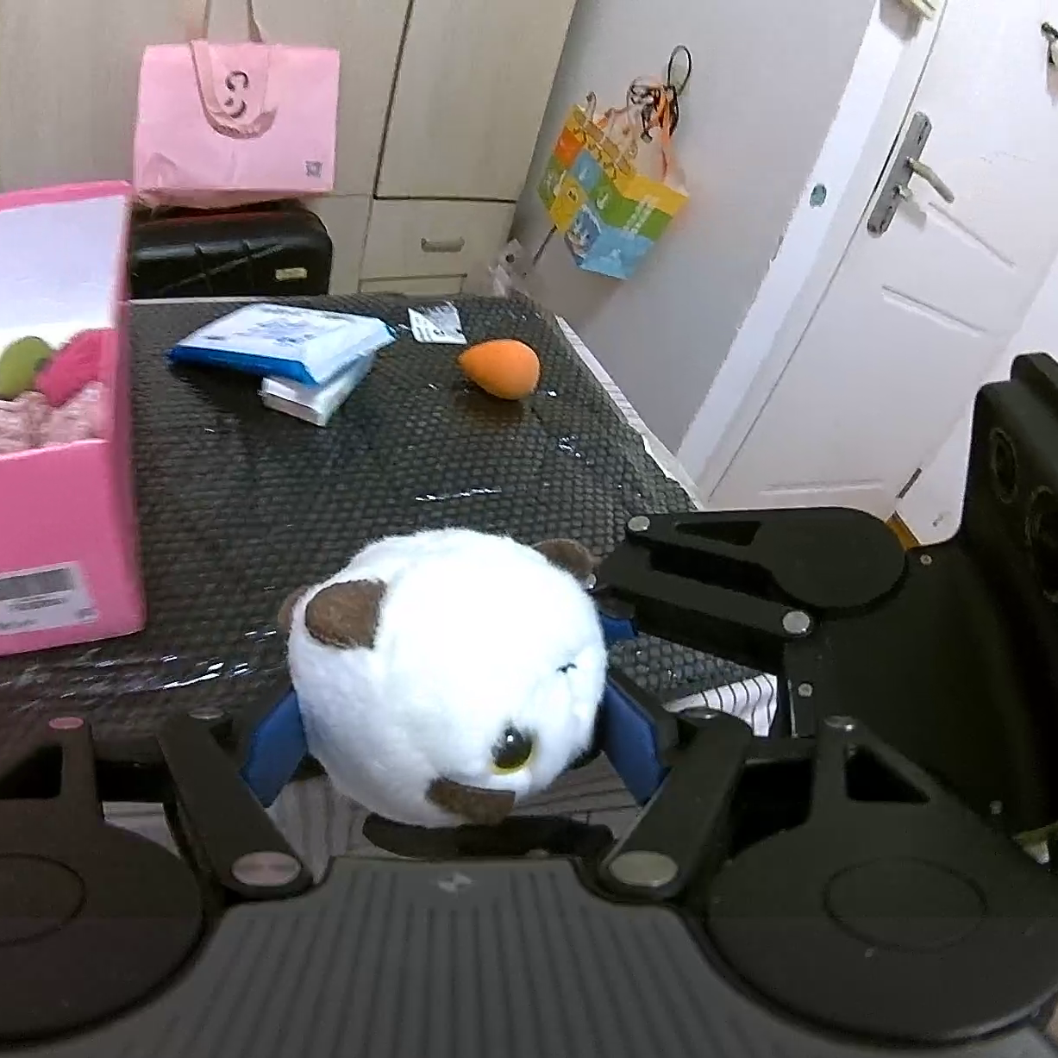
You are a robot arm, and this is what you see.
With respect to the picture, does the green ball head down or up to reach the round white plush?
(A) down
(B) up

A

In the frame, is the pink box @ 38,518 to the right or to the left of the round white plush?
(A) left
(B) right

A

If the egg-shaped orange sponge stays put, does the pink box @ 38,518 need a nudge closer to the camera or farther from the camera to meet it?
(A) farther
(B) closer

A

Quick check: is the round white plush more than 100 mm wide?
(A) No
(B) Yes

A

The green ball is the target. Which way does the egg-shaped orange sponge have to move in the image to reach it, right or left?
(A) right
(B) left

B

width of the egg-shaped orange sponge more than 110 mm?
(A) Yes
(B) No

B

Is the green ball supposed to come closer to the camera or go farther from the camera to get to the pink box @ 38,518?
(A) farther
(B) closer

B

The round white plush doesn't move. Which direction in the frame, up or down, does the egg-shaped orange sponge have to travel to reach it?
(A) up
(B) down

B

